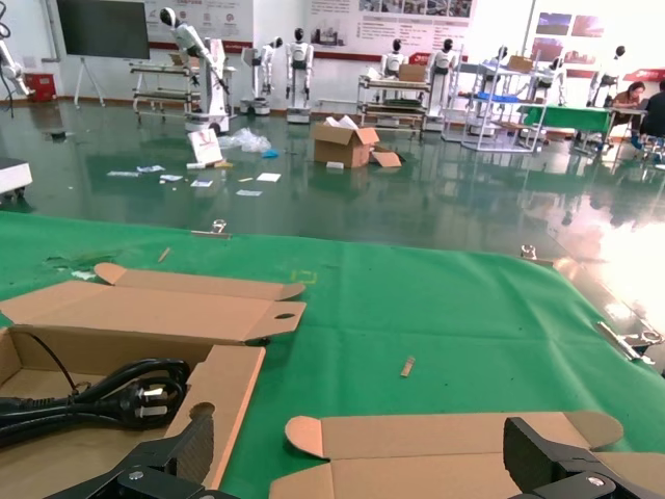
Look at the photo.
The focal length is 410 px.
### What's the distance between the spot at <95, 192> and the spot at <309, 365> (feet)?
around 10.4 feet

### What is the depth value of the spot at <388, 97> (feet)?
around 18.4 feet

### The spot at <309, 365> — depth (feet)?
around 1.5 feet

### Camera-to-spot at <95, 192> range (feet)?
around 9.9 feet

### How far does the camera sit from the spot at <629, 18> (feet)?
around 16.4 feet

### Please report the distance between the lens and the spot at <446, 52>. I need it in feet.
around 17.7 feet

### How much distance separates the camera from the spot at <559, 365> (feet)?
around 1.6 feet

